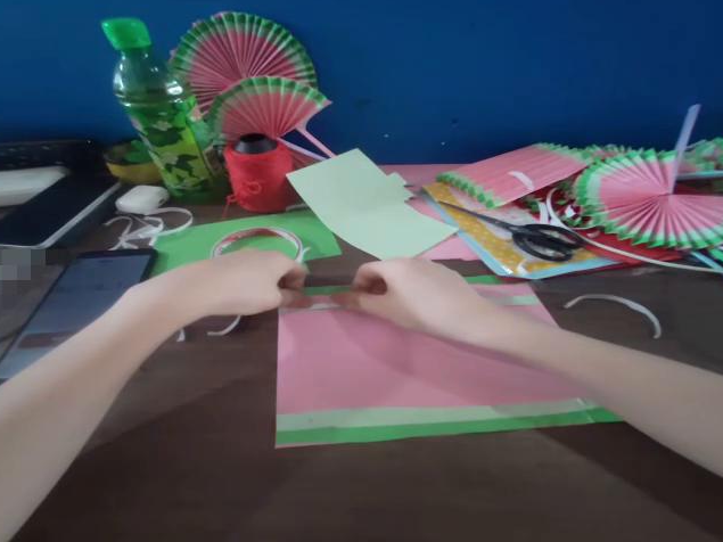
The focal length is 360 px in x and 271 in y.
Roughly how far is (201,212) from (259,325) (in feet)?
0.69

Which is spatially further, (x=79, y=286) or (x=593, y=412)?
(x=79, y=286)

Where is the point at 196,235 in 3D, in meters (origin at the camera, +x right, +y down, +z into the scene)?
(-0.168, -0.049, 0.358)

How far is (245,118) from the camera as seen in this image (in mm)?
355

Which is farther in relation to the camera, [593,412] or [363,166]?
[363,166]

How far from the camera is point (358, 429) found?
22.6 cm

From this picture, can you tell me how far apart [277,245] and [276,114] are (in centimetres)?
17.8

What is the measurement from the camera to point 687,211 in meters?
0.35

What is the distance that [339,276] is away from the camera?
320 millimetres

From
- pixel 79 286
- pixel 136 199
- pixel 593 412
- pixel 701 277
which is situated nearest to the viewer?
pixel 593 412

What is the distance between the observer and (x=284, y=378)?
0.25 meters

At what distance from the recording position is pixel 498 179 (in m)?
0.40

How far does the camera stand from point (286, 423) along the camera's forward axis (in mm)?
228

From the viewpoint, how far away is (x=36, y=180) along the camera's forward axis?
37.3cm

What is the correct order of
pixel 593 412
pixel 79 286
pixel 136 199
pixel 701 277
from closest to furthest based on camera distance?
1. pixel 593 412
2. pixel 79 286
3. pixel 701 277
4. pixel 136 199

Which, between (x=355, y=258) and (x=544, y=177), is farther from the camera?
(x=544, y=177)

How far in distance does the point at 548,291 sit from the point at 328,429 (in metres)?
0.22

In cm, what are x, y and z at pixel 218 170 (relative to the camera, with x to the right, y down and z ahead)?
(-15.7, -14.6, 37.9)

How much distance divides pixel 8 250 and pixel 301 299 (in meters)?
0.27

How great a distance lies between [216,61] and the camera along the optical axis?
0.32m

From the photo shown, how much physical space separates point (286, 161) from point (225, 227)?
0.357 feet

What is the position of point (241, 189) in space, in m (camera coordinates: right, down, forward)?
(-0.122, -0.110, 0.353)

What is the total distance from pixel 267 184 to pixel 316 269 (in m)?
0.12
